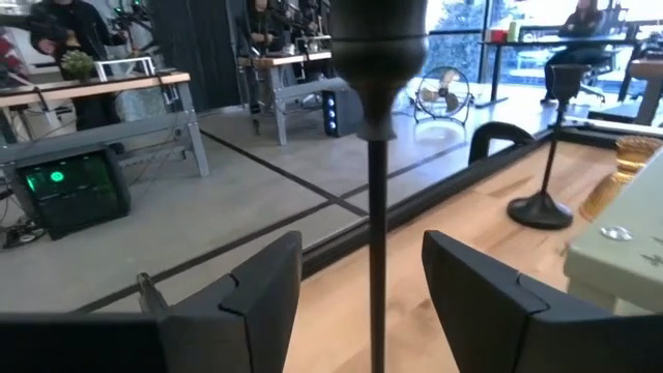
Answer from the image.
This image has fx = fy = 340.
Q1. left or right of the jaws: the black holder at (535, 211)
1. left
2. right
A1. 2.

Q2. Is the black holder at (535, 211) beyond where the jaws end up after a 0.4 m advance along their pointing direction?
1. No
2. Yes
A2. 1.

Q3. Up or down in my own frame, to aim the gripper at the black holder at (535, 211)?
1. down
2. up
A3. 1.

